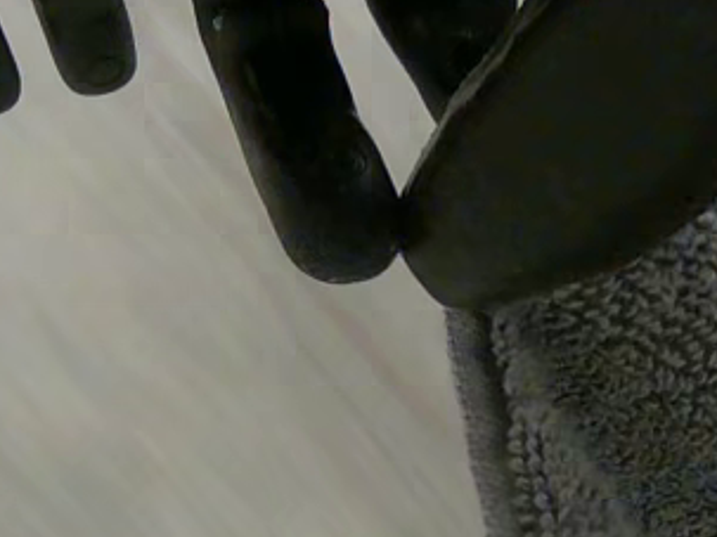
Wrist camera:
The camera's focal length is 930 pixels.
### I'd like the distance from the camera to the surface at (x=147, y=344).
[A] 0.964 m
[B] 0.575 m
B

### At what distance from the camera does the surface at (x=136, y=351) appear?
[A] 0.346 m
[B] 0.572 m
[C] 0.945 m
B

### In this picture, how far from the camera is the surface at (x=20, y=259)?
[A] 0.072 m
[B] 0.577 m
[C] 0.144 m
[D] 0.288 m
B

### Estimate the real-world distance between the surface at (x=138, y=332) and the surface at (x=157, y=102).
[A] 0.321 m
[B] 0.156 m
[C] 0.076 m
B

